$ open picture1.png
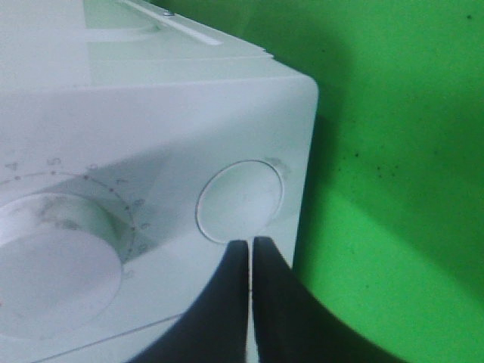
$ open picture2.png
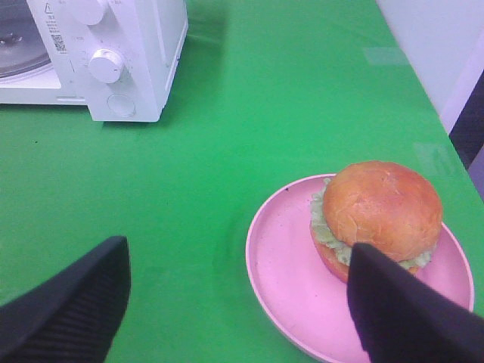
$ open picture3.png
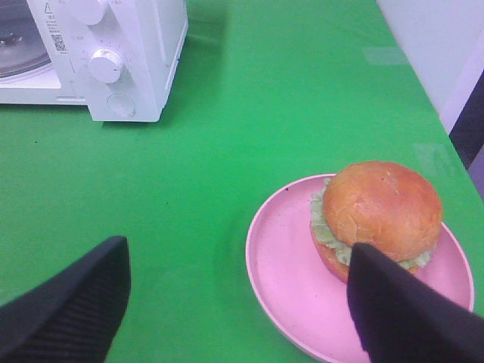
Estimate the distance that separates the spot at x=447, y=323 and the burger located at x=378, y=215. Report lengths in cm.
21.8

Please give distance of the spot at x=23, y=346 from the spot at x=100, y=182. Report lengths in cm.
42.3

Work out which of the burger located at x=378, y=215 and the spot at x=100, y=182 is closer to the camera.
burger located at x=378, y=215

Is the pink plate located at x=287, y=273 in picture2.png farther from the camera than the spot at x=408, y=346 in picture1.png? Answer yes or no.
Yes.

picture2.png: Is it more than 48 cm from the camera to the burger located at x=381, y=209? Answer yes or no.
No.

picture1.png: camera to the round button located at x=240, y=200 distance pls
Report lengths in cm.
13.4

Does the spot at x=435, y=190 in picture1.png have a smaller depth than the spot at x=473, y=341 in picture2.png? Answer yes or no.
No.

